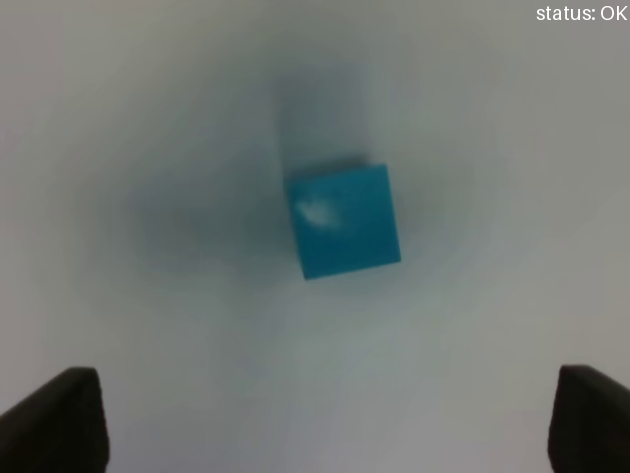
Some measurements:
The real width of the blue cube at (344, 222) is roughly 0.041 metres.
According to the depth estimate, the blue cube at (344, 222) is 0.238 metres from the camera.
